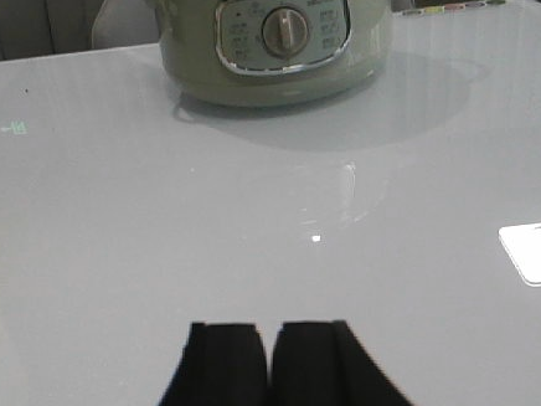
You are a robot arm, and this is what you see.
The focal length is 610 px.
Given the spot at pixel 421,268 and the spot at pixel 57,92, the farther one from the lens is the spot at pixel 57,92.
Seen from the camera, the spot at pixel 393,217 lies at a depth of 42.9 cm.
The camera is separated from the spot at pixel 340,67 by 57.2 cm.
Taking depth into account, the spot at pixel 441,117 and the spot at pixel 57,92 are 44.5 cm apart.
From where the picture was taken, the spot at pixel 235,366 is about 10.1 cm away.
